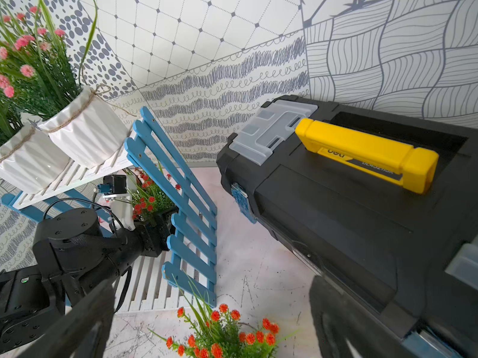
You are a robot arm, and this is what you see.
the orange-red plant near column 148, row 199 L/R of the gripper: left
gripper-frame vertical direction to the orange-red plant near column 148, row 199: down
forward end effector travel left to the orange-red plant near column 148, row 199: 24.9 centimetres
